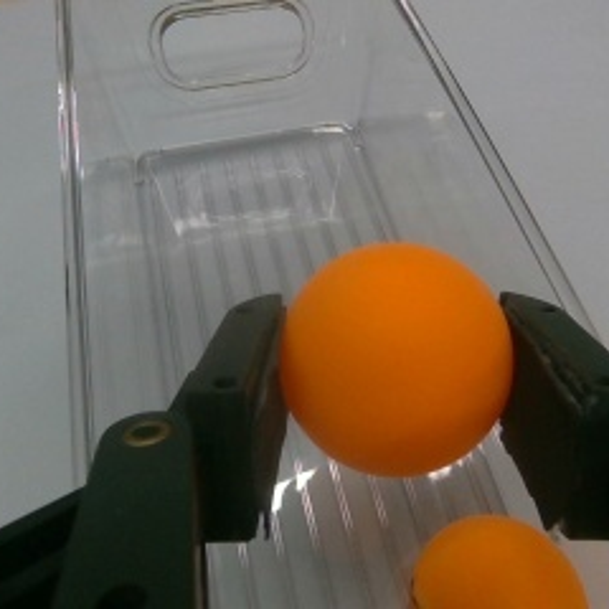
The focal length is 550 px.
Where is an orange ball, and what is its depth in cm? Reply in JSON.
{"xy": [394, 369], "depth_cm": 7.5}
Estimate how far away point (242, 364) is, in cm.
7.8
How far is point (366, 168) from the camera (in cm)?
22.5
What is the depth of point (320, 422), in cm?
8.3
